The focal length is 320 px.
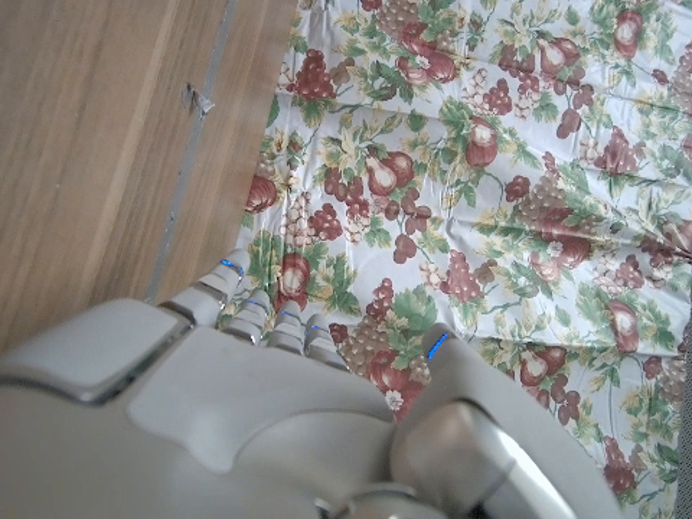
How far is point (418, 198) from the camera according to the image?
22.67 inches

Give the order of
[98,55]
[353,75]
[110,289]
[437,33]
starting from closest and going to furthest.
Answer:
[98,55]
[110,289]
[353,75]
[437,33]

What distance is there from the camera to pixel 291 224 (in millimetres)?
521

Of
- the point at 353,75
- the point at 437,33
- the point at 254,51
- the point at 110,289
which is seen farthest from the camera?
the point at 437,33

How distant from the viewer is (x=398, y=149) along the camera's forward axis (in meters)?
0.570

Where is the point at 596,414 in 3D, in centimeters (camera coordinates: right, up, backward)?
(45.3, -26.0, -57.5)

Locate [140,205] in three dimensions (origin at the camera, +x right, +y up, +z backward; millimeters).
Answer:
(-125, 30, -194)

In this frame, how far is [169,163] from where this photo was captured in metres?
0.219

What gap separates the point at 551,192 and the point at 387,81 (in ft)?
1.125

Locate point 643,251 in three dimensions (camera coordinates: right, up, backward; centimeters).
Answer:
(57.4, 1.3, -62.3)

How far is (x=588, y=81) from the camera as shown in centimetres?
63.1

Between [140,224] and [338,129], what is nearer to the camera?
[140,224]

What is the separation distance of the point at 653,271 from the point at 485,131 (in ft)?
1.395

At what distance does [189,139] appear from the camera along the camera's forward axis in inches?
9.58

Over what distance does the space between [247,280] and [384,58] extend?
418 millimetres

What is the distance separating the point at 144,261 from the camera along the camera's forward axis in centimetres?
21.5

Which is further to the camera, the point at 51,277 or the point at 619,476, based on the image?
the point at 619,476

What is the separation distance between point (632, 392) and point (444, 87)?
62.4 cm

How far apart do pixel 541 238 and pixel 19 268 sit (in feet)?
2.272

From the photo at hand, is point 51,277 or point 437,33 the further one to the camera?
point 437,33

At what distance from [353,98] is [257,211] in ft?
0.791

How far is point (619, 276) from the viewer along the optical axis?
0.623 m

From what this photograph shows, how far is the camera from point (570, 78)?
62.7 cm
